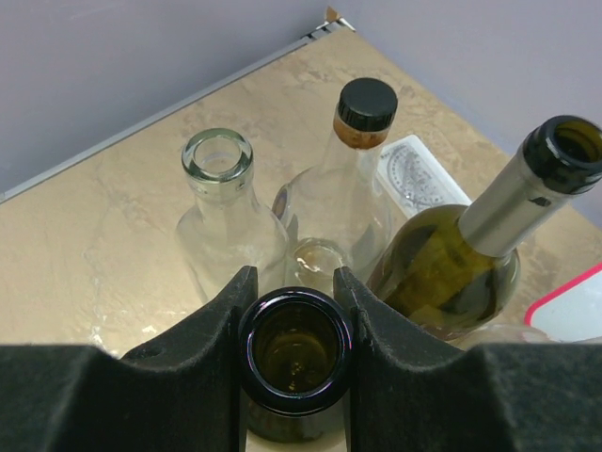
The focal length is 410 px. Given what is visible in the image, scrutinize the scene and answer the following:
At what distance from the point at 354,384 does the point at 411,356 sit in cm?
4.1

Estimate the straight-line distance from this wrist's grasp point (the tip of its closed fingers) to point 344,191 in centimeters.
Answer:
10.6

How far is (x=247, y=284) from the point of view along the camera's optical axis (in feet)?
0.408

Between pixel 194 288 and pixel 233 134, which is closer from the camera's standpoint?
pixel 233 134

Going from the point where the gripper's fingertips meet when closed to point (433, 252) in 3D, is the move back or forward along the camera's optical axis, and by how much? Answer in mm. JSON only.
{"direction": "forward", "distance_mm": 69}

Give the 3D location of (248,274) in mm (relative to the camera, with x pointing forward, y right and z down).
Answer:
(135, -17, 16)

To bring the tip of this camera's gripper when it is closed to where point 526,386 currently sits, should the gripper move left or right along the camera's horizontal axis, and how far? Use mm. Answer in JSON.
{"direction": "right", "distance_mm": 20}

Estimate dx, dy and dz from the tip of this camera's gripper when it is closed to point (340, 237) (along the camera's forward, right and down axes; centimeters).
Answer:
(12.2, 2.7, -1.0)

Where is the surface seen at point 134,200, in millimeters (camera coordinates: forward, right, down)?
(450, -183, -28)

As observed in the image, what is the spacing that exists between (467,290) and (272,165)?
1.039 feet

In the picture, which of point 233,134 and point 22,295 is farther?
point 22,295

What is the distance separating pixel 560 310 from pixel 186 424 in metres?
0.407

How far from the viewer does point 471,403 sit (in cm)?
4.0

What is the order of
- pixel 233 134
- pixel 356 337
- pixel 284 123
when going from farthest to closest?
pixel 284 123
pixel 233 134
pixel 356 337

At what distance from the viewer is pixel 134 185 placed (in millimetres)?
458

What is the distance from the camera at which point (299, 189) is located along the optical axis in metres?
0.282

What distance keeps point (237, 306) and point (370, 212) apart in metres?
0.173

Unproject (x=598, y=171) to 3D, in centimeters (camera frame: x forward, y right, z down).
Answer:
(13.9, 10.2, -1.9)

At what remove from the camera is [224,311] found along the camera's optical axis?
0.099 metres

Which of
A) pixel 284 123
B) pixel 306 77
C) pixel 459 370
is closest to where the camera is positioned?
pixel 459 370

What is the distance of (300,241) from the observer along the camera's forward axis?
279 mm

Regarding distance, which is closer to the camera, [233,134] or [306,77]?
[233,134]

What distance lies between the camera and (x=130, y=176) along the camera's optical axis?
464mm

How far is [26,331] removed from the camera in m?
0.375

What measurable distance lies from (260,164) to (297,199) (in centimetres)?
21.8

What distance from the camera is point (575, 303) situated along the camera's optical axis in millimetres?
366

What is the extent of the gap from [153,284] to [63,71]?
25.1cm
